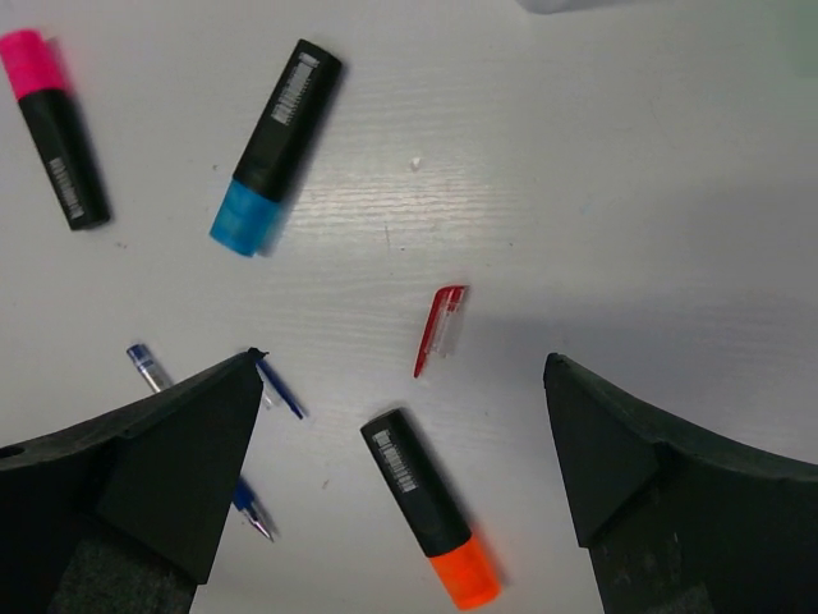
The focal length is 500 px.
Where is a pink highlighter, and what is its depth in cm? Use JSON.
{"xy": [38, 82], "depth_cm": 26.3}
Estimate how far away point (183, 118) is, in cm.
26.0
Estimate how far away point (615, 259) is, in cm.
21.7
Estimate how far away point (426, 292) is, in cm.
24.1
